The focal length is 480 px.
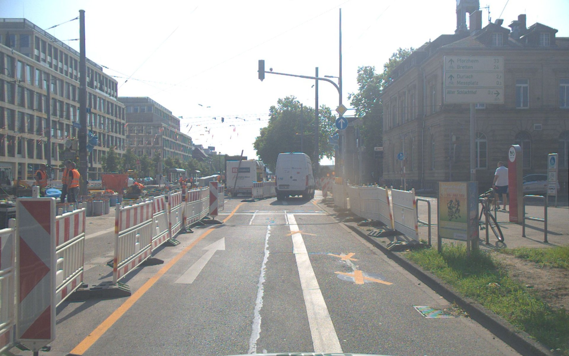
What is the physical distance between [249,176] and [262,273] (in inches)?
1021

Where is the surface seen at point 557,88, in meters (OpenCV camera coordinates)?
(20.40, -6.24, 36.35)

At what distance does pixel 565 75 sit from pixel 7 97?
230 ft

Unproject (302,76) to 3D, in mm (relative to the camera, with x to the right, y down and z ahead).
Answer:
(605, -4358, 22323)

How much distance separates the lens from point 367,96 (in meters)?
76.8

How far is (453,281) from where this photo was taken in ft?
20.7

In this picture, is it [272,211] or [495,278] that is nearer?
[495,278]

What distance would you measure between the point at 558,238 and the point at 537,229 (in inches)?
66.6

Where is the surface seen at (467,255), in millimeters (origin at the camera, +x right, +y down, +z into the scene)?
(2800, 1198, 7505)

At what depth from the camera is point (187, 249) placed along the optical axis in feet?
31.1

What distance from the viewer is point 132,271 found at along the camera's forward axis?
23.9 ft

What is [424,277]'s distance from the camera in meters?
7.08

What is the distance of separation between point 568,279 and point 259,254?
16.6ft

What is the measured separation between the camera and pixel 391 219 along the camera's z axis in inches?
463

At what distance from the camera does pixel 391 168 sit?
2003 inches

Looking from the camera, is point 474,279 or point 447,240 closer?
point 474,279

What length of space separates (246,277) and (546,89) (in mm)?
36187

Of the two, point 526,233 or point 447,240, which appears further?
point 526,233

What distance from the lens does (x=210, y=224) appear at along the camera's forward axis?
14.7m

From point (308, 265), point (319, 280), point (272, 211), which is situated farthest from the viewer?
point (272, 211)

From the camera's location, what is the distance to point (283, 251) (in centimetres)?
952

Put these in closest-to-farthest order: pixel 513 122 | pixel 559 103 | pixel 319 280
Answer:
pixel 319 280 < pixel 513 122 < pixel 559 103

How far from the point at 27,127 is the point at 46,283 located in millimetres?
81547
